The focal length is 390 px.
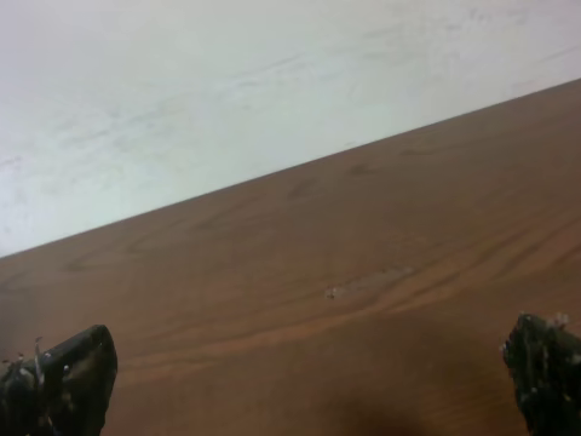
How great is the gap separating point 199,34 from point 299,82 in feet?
0.475

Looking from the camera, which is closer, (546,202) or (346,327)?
(346,327)

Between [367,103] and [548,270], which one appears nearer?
[548,270]

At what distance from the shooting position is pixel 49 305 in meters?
0.479

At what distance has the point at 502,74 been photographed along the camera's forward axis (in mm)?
558

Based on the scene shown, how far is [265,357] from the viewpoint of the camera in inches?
12.39

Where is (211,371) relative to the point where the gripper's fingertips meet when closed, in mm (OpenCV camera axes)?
(-66, 89, 225)

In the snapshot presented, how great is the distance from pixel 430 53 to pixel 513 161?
0.200m

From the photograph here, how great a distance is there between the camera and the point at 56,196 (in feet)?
1.990

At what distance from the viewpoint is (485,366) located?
25.3cm

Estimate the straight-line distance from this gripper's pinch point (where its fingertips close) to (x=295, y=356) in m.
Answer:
0.224

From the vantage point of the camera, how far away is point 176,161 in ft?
1.935

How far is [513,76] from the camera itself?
1.837 ft

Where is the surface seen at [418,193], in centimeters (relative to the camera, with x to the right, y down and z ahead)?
(14.7, -2.8, 44.6)

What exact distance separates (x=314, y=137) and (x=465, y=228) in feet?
0.926

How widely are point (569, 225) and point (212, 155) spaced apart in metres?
0.452

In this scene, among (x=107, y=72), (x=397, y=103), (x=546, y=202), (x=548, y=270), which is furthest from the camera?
(x=397, y=103)

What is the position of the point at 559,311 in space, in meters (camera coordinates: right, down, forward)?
(0.188, 0.066, 0.267)

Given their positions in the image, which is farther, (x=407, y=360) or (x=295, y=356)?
(x=295, y=356)

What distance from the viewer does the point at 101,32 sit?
0.501 m

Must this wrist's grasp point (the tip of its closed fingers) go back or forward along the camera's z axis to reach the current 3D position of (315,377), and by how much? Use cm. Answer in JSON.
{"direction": "forward", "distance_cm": 19.1}

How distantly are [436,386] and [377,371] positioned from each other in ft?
0.134

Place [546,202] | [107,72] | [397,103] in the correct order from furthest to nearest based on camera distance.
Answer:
[397,103], [107,72], [546,202]

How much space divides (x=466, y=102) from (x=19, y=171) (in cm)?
66.8

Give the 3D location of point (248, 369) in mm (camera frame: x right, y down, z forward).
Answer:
(-32, 119, 309)

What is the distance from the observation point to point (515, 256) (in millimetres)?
324

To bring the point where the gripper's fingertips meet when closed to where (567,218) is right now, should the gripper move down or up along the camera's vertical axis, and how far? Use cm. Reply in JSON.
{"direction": "up", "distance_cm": 3.4}
